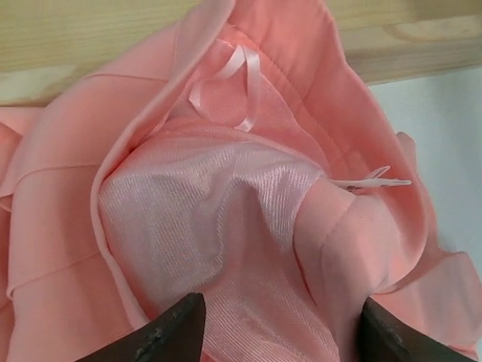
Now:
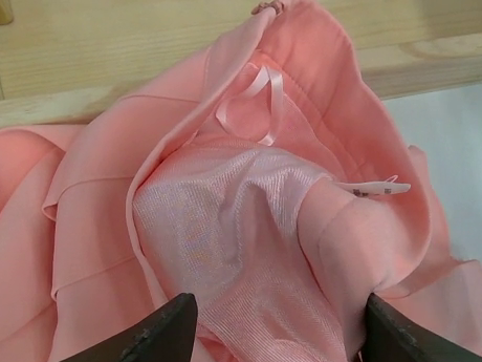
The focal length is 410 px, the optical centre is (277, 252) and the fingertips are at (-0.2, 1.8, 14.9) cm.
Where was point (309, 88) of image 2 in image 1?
[288, 70]
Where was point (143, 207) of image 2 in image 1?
[109, 200]
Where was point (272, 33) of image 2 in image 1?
[248, 7]
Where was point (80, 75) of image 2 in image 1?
[42, 55]
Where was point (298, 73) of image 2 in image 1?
[276, 54]
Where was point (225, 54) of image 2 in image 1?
[195, 28]
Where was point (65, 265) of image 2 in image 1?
[22, 262]
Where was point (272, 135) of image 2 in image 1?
[250, 120]
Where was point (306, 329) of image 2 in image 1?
[291, 332]
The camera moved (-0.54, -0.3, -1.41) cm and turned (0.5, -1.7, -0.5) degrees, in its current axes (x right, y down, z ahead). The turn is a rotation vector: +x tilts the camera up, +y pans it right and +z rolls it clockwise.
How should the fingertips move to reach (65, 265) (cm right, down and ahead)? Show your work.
Match in image 1: (22, 262)
Lens distortion: small
Corrected for the turn = (22, 262) rotated by (-0.5, 1.7, 0.5) degrees = (38, 263)
Disparity in x = 38 - 65 = -27 px
Pixels from centre = 38 - 277 = -239 px
Depth = (focal length * move right - pixels from centre * move ahead) / disparity = (410 * (-0.54) - (-239) * (-1.41)) / (-27) = (-221.4 - 336.99) / (-27) = -558.39 / (-27) = 20.7 cm
Right of the camera = (x - centre x) * depth / focal length = (65 - 277) * 20.7 / 410 = -10.7 cm
Down from the camera = (y - centre y) * depth / focal length = (265 - 252) * 20.7 / 410 = 0.7 cm
From the fingertips = (right, down, depth) - fingertips = (-10.7, 0.7, 20.7) - (-0.2, 1.8, 14.9) = (-10.5, -1.1, 5.8) cm
Between the fingers? no
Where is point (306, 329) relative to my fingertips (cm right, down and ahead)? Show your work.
Match in image 1: (291, 332)
Lens distortion: small
Corrected for the turn = (291, 332) rotated by (-0.5, 1.7, 0.5) degrees = (303, 336)
Disparity in y = 336 - 329 = 7 px, too small to triangulate
Depth by eye ~ 15.8 cm
Right of the camera = (x - centre x) * depth / focal length = (306 - 277) * 15.8 / 410 = 1.1 cm
Down from the camera = (y - centre y) * depth / focal length = (329 - 252) * 15.8 / 410 = 3.0 cm
From the fingertips = (right, down, depth) - fingertips = (1.1, 3.0, 15.8) - (-0.2, 1.8, 14.9) = (1.3, 1.2, 0.9) cm
Between the fingers? maybe
